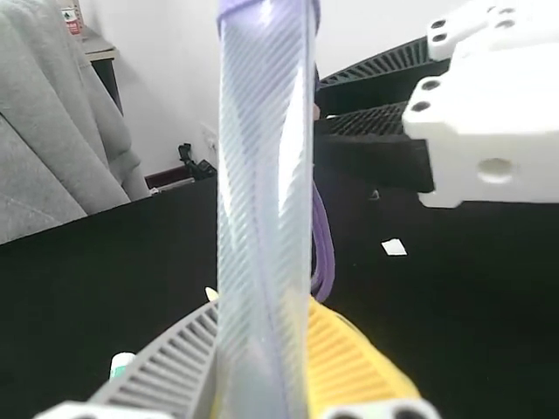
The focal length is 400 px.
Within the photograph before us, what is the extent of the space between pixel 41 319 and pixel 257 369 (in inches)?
14.01

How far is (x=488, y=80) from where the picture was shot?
12.3 cm

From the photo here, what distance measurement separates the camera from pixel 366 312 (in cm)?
41.2

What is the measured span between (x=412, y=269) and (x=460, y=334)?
0.098 m

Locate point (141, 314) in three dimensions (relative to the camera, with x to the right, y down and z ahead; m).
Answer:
(-0.130, 0.111, 0.405)

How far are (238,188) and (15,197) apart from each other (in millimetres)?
444

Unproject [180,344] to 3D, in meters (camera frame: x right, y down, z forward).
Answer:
(-0.029, 0.045, 0.127)

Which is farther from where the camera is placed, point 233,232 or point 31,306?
point 31,306

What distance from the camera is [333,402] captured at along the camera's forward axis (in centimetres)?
11.1

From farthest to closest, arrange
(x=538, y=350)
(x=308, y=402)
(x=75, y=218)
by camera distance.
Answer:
(x=75, y=218) → (x=538, y=350) → (x=308, y=402)

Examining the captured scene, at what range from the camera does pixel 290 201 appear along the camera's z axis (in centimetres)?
12.9

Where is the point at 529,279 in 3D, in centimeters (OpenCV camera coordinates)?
(29.8, 8.6, 45.8)

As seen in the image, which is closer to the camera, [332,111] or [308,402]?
[308,402]

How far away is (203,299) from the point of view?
0.423 metres

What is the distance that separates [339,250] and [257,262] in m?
0.384

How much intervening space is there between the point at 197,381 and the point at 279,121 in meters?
0.083

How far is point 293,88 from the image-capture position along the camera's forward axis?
0.427ft

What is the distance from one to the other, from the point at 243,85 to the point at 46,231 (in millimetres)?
491

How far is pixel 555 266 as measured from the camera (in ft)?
1.567

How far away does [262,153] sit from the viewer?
13.1 centimetres

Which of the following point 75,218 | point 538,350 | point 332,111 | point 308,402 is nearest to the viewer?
point 308,402

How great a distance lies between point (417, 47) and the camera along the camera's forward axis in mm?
184

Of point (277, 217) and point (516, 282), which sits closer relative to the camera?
point (277, 217)
